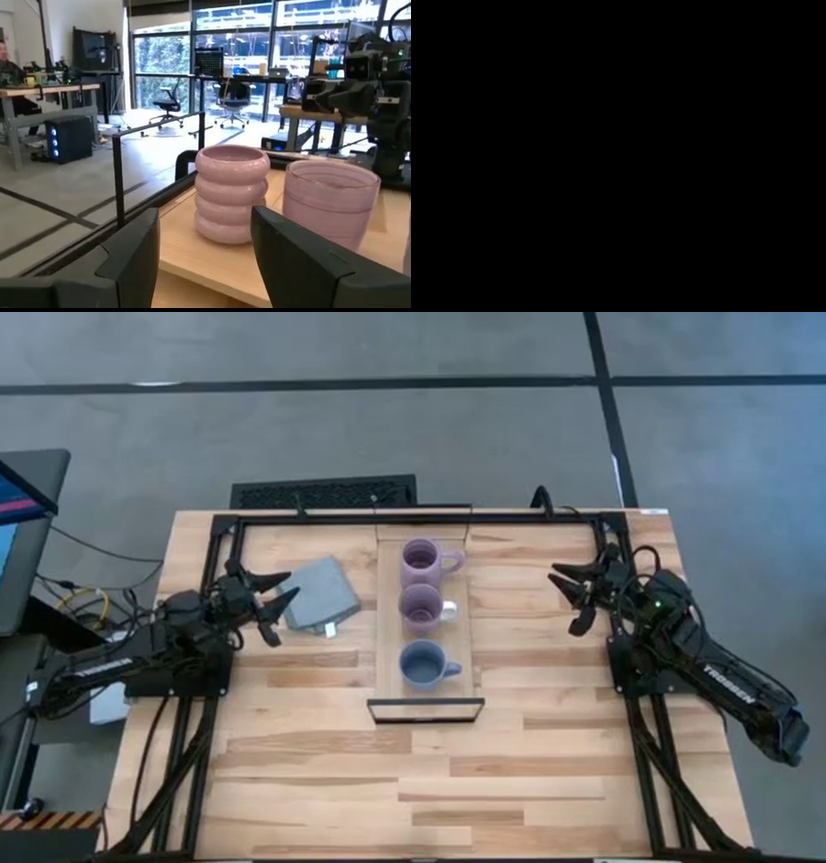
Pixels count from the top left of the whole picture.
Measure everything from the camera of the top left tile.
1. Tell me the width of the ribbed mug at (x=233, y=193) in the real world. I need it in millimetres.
79mm
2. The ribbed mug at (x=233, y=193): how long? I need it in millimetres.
122mm
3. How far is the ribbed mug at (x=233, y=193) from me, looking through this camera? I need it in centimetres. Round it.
33cm
